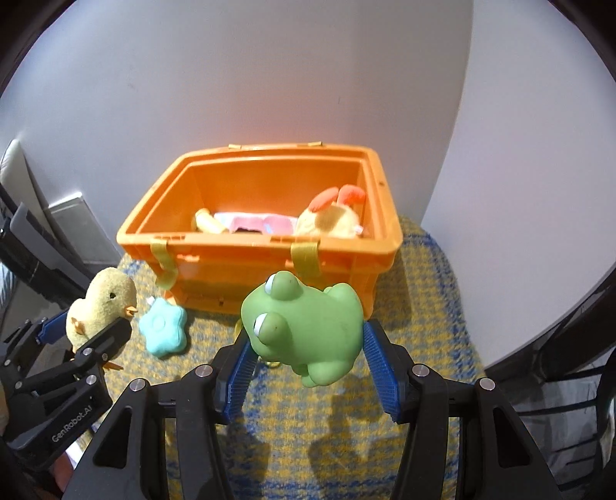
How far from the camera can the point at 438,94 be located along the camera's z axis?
0.262 metres

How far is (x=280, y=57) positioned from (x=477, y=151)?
0.319 m

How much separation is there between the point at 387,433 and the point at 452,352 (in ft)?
0.443

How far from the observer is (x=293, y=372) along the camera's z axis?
23.9cm

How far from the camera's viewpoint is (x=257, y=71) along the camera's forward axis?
25.9 cm

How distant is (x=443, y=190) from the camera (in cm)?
36.9

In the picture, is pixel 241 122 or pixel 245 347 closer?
pixel 245 347

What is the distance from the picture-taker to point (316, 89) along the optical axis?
0.933 feet

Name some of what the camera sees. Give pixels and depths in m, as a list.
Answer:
- pale wall (269,77): 0.268 m
- yellow-and-blue woven cloth (423,307): 0.291 m

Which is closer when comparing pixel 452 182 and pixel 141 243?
pixel 141 243

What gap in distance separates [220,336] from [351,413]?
0.178m

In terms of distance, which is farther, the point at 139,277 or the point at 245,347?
the point at 139,277

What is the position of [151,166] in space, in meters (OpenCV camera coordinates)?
(-0.328, -0.188, 0.372)

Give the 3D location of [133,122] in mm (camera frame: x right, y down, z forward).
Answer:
(-339, -258, 291)

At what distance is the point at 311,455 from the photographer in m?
0.180

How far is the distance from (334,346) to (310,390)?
0.169m

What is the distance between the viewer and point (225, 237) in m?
0.186

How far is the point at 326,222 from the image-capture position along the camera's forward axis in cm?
24.3
